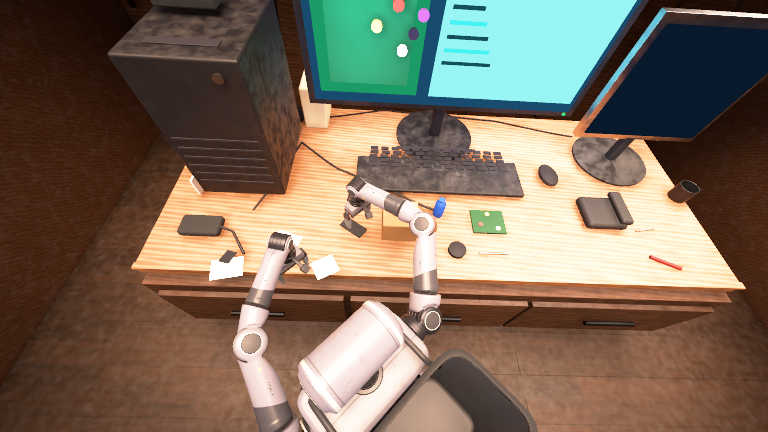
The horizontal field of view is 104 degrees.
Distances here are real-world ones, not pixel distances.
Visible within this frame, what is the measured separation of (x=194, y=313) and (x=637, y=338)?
2.62 meters

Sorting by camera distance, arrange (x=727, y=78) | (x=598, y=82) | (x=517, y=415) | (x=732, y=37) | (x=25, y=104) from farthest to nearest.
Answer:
(x=598, y=82)
(x=25, y=104)
(x=727, y=78)
(x=732, y=37)
(x=517, y=415)

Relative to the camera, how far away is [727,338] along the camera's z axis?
6.422 ft

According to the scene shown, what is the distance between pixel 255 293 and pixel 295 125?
1.06m

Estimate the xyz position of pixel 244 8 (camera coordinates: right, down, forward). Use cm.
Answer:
(-51.9, -77.2, 112.6)

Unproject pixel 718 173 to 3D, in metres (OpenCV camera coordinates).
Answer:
(2.549, -0.324, 2.307)

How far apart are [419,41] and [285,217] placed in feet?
3.19

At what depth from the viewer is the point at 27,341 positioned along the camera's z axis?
5.680 ft

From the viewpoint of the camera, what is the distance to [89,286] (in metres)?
1.93

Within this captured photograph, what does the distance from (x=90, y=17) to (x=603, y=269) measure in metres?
3.41

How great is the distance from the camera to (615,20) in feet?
3.90

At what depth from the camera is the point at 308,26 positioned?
1.23 meters

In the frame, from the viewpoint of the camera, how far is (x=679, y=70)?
1254 millimetres

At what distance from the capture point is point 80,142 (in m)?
2.00

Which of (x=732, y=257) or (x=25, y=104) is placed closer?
(x=25, y=104)

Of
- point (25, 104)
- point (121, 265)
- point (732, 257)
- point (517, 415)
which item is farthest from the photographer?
point (732, 257)

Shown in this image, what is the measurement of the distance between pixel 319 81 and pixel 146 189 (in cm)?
187.4

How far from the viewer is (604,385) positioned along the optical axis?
1.77 metres

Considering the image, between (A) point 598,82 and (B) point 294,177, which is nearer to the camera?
(B) point 294,177

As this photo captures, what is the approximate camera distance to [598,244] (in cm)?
143.2

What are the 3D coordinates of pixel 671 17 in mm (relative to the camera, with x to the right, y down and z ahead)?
(1048, -723, 1103)

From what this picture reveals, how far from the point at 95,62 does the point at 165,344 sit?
1961 millimetres

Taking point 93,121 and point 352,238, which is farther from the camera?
point 93,121
